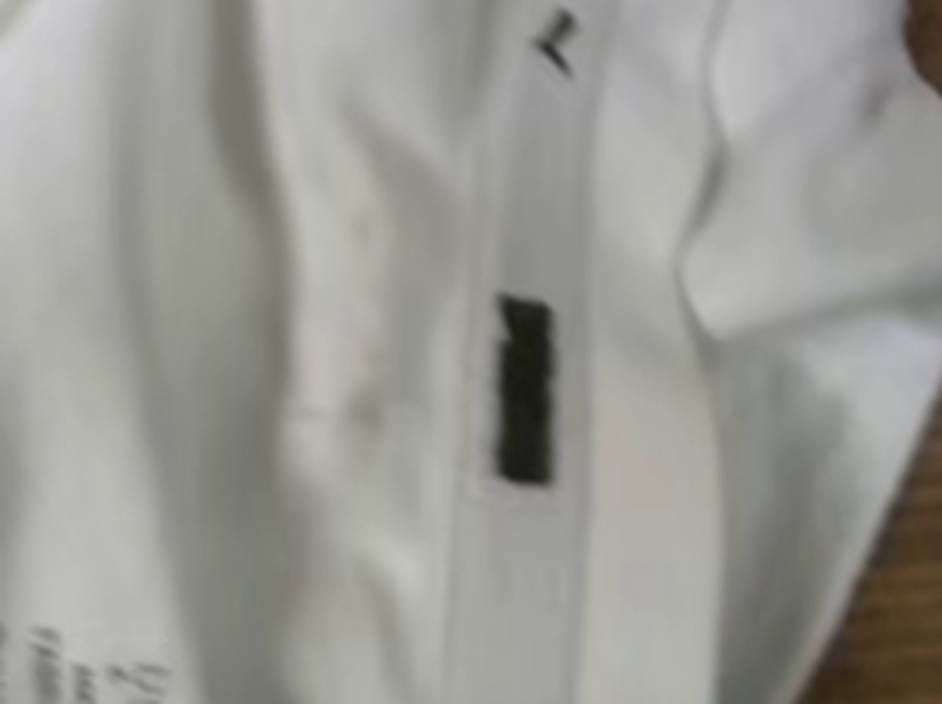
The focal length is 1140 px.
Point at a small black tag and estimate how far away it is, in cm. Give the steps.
Location: (523, 359)
Opposite edges: (527, 299), (527, 485)
Apparent span = 485 - 299 = 186 px
Real span ≈ 1.7 cm
Distance = focal length · real span / apparent span = 1140 · 1.7 / 186 = 10.4 cm
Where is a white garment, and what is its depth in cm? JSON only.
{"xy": [1, 257], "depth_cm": 10.7}
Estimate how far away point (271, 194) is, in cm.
10.7
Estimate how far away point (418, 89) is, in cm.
10.4
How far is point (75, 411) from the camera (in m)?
0.107
